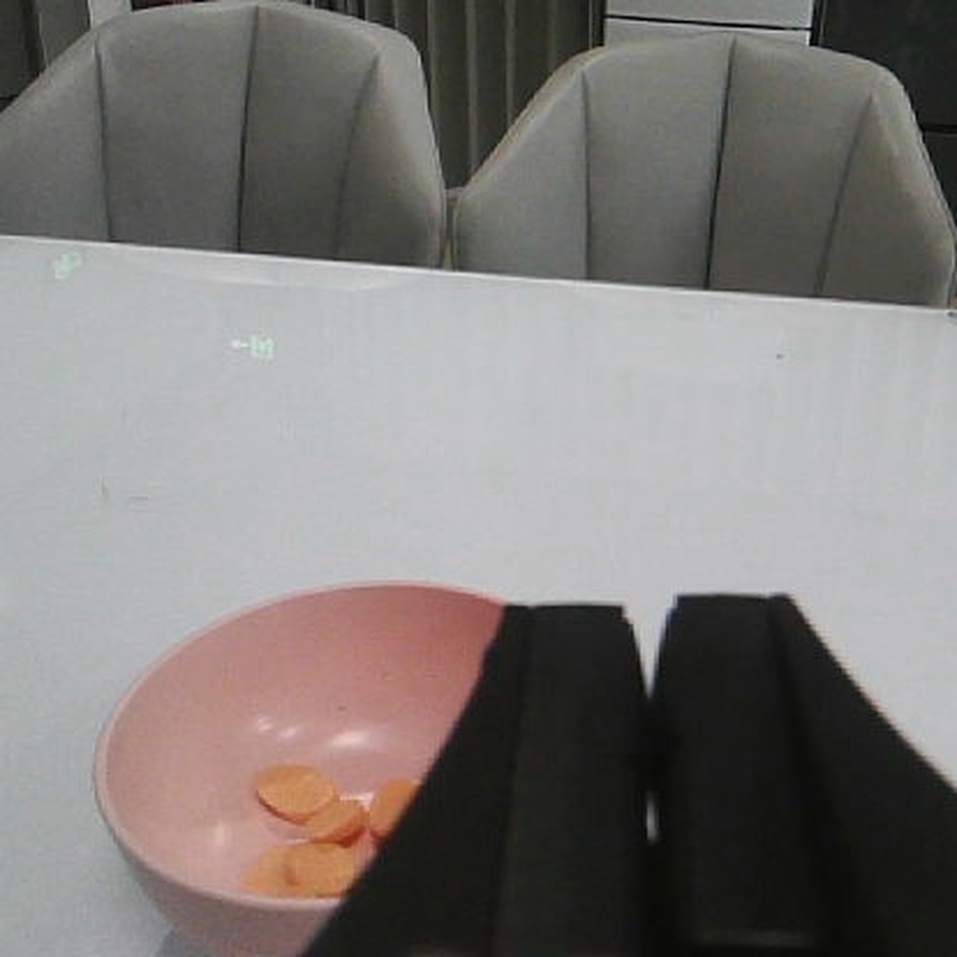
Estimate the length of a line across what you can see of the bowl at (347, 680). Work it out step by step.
Real size ≈ 7.8 cm
Opposite edges: (166, 652), (372, 790)
Apparent size = √((372 - 166)² + (790 - 652)²) = 248 px
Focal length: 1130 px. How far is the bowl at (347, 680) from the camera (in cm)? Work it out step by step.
Depth = focal length × real size / apparent size = 1130 × 7.8 / 248 = 35.5 cm
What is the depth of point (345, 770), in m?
0.368
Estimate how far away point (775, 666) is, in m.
0.101
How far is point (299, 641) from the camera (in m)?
0.372
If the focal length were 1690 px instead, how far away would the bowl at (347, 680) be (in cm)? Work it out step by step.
Depth = focal length × real size / apparent size = 1690 × 7.8 / 248 = 53.2 cm
